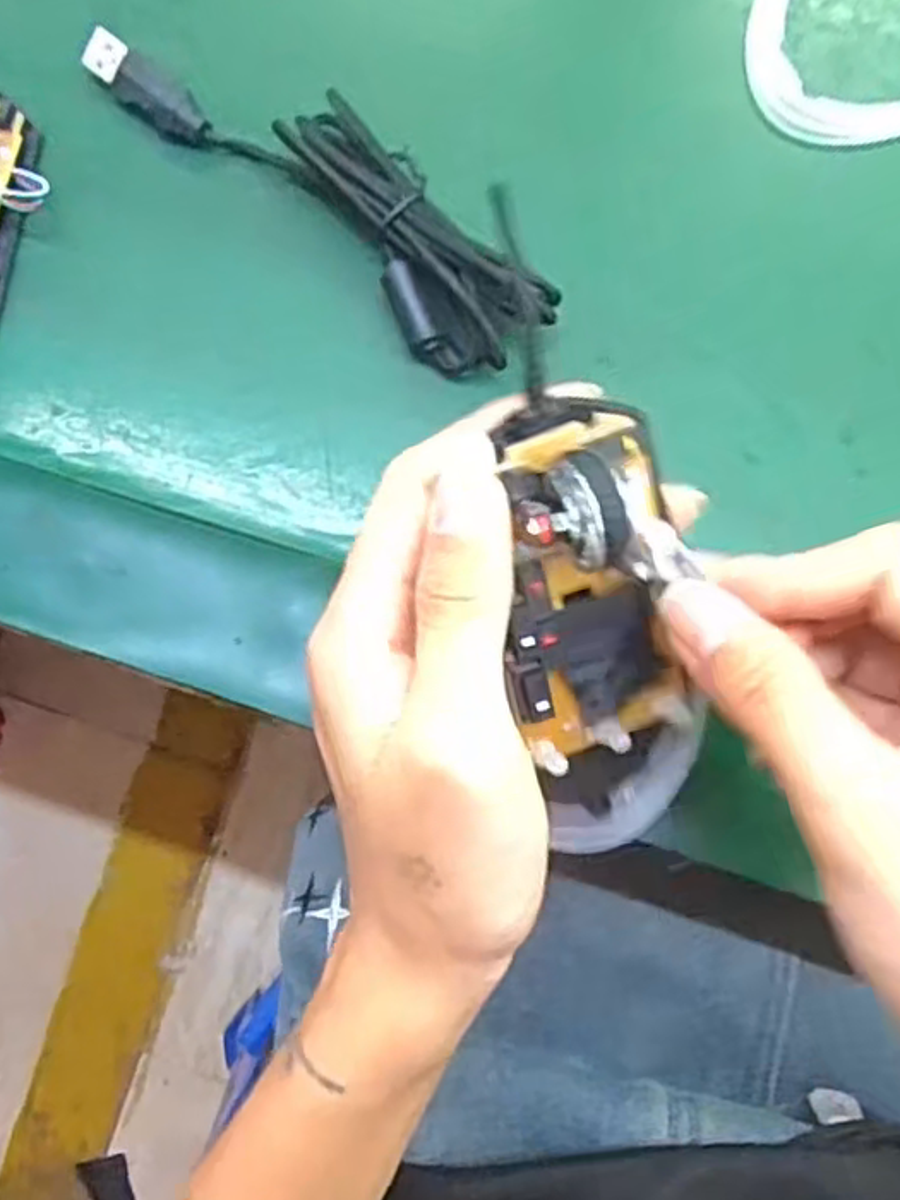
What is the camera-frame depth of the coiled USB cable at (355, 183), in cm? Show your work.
Edge pixels: (102, 27), (505, 368)
Actual size across the line of sight ≈ 16.2 cm
Apparent size = sqrt((505 - 102)^2 + (368 - 27)^2) = 528 px
Focal length ≈ 990 px
Depth = focal length * actual size / apparent size = 990 * 16.2 / 528 = 30.4 cm
